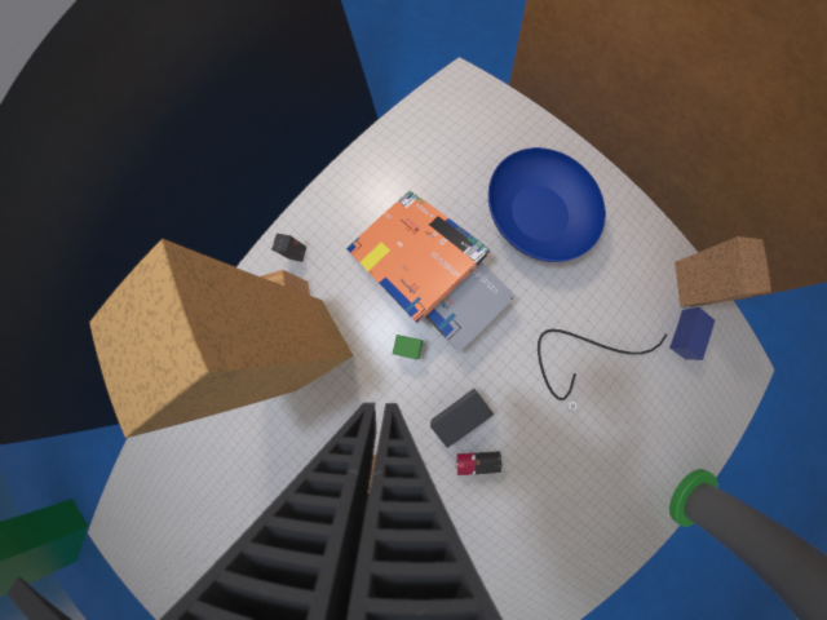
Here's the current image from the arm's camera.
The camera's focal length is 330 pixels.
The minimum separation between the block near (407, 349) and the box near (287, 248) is 154 mm.
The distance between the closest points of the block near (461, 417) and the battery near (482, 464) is 18 mm.
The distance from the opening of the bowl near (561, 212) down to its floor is 38 mm.
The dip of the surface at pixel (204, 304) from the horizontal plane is 90°.
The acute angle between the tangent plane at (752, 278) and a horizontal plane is 1°.
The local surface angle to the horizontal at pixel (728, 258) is 90°.
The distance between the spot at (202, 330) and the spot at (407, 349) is 234 mm.
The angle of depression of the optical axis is 82°.
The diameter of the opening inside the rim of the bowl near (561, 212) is 142 mm.
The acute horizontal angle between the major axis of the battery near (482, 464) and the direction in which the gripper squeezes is 3°.
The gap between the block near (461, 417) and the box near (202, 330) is 117 mm.
